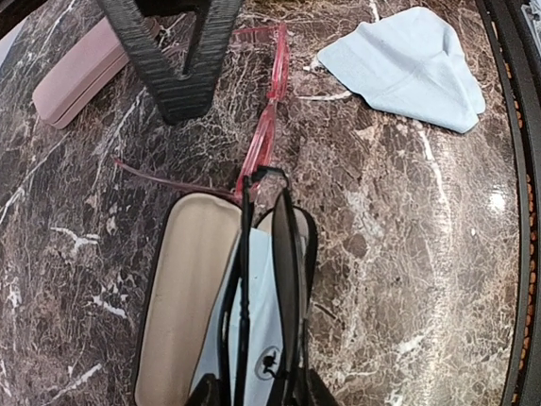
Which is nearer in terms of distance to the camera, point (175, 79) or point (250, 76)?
point (175, 79)

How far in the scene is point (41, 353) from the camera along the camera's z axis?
24.0 cm

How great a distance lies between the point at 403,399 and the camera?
0.181 m

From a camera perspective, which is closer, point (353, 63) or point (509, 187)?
point (509, 187)

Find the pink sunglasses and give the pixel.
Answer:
(265, 126)

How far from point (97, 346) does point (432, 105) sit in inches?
13.35

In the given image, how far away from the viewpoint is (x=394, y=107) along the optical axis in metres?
0.230

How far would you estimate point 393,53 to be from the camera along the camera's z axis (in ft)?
0.799

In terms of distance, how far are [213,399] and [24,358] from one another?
314 millimetres

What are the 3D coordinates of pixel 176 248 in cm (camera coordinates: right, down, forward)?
(-5.7, 2.8, 19.0)

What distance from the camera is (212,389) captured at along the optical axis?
78 mm

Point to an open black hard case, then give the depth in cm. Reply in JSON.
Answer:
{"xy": [180, 296], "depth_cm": 19.2}

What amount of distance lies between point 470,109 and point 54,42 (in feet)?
1.712

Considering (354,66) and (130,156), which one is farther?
(130,156)

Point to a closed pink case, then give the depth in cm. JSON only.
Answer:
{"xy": [81, 76], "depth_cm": 27.9}

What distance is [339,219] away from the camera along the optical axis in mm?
223

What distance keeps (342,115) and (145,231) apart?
0.596ft

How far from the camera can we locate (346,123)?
0.789ft

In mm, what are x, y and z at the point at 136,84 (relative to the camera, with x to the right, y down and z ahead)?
(-134, -121, 295)

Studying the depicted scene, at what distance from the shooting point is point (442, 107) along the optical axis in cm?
22.1

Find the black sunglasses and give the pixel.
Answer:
[286,268]
